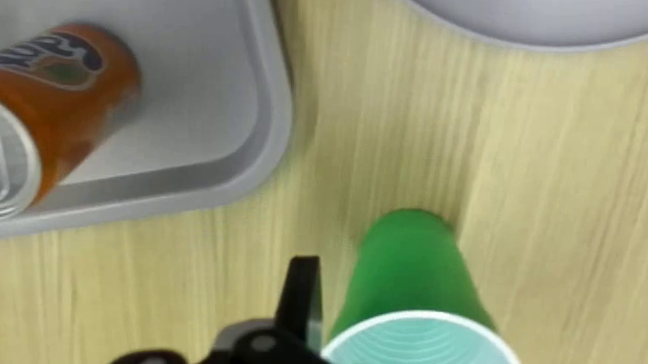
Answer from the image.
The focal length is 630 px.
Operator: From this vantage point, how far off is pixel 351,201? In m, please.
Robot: 0.36 m.
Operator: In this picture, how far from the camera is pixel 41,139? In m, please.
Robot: 0.24 m.
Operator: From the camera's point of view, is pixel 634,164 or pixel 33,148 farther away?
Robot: Pixel 634,164.
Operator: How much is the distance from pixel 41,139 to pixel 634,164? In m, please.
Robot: 0.29 m.
